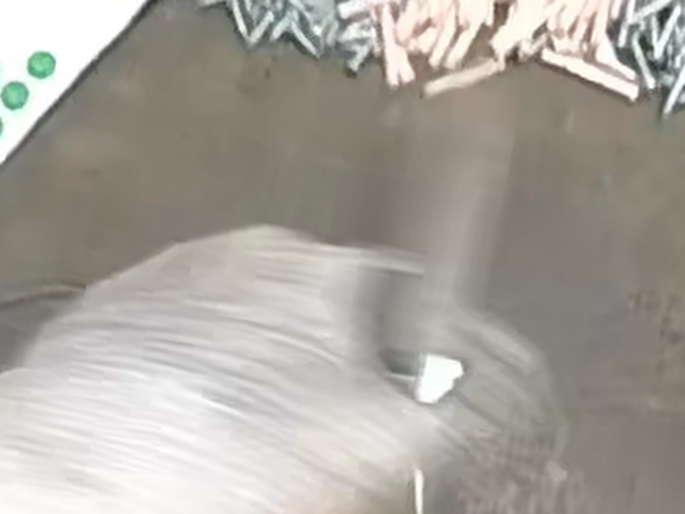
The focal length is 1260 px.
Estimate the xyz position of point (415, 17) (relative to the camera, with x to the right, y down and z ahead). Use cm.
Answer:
(2.4, -7.9, 41.3)

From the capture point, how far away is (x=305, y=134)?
1.330 ft

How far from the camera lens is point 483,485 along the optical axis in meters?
0.372

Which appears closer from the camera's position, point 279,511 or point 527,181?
point 279,511

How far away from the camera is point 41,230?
1.272ft

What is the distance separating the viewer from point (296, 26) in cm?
41.2

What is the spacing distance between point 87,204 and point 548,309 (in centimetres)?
14.6

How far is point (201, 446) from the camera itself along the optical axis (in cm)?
25.0

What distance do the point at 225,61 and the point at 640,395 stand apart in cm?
16.7

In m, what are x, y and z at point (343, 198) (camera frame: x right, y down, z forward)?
(0.000, -0.019, 0.400)

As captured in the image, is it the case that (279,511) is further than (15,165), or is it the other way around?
(15,165)

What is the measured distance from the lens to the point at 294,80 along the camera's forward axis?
16.08 inches

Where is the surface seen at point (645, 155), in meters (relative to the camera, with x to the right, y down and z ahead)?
(0.097, -0.033, 0.410)

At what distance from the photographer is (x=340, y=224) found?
39.8 cm

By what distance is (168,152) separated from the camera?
0.400m

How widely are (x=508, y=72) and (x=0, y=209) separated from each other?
6.62 inches

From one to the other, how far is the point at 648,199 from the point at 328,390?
17.9cm

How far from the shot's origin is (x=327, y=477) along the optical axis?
258 mm

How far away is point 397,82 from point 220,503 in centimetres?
19.5

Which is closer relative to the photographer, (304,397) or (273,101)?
(304,397)

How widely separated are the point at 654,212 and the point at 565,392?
2.66 inches
